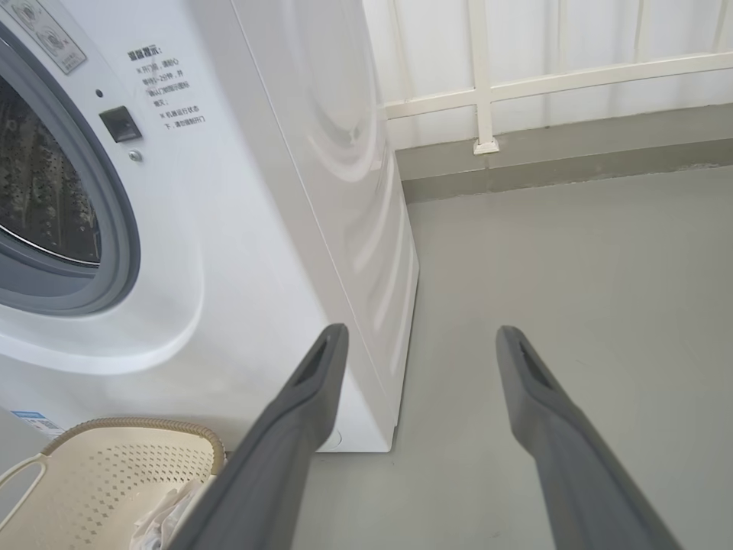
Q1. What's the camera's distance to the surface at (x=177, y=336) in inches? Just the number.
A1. 16.2

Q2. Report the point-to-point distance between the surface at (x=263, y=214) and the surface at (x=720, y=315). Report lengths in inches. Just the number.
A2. 26.1

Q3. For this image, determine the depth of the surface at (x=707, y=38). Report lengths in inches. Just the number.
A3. 30.3

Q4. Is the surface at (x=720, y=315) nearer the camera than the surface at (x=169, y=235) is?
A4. No.

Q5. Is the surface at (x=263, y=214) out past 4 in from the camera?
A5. Yes.

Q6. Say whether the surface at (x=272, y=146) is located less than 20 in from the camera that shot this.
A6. Yes.

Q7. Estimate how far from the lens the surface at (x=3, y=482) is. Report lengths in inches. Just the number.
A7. 18.3

